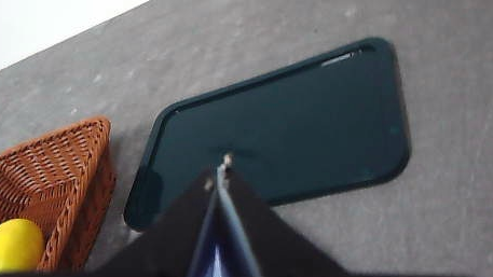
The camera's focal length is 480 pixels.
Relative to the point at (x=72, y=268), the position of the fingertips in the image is higher.
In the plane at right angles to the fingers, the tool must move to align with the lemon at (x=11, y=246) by 0.187 m to the left and 0.224 m down.
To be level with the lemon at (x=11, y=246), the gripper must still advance 0.256 m.
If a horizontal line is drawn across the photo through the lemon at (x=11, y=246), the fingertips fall above it.
